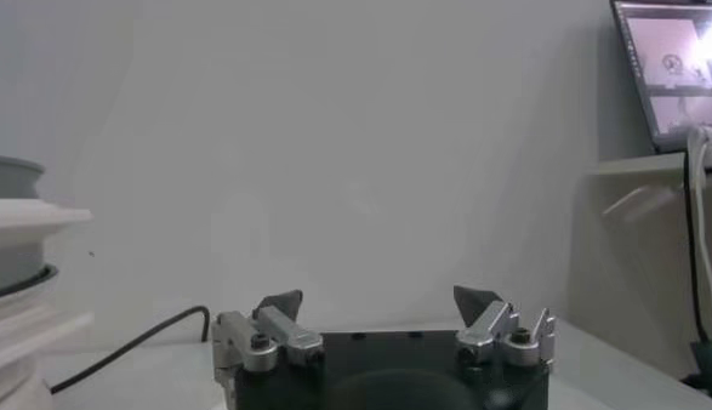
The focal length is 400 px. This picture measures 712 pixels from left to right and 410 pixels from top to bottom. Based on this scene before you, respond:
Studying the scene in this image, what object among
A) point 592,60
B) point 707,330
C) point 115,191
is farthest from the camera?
point 592,60

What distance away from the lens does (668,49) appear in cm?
54.3

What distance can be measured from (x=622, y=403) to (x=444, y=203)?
0.309 m

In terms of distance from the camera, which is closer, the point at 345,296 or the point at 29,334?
the point at 29,334

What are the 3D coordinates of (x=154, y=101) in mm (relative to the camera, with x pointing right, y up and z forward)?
(-259, 134, 523)

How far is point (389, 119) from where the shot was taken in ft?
1.810

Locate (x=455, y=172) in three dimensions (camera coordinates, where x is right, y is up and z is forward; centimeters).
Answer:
(14.2, 4.6, 56.4)

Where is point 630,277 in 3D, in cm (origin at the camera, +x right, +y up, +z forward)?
(42.1, -11.1, 59.2)

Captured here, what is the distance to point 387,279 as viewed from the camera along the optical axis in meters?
0.563

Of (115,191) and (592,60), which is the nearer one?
(115,191)

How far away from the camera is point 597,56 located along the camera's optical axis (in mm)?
577

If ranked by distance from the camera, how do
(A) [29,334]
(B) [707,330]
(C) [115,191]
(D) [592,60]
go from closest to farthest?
(A) [29,334], (B) [707,330], (C) [115,191], (D) [592,60]

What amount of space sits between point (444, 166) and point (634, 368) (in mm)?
321

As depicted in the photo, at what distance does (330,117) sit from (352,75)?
63mm

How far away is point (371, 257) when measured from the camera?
55.9 cm

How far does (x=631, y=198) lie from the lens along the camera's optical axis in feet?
1.670

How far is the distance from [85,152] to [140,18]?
184mm

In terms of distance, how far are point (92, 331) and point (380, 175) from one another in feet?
1.429

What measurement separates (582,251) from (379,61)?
410mm

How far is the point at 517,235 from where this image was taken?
1.889ft

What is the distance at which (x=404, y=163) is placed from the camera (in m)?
0.556

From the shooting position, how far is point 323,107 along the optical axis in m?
0.543
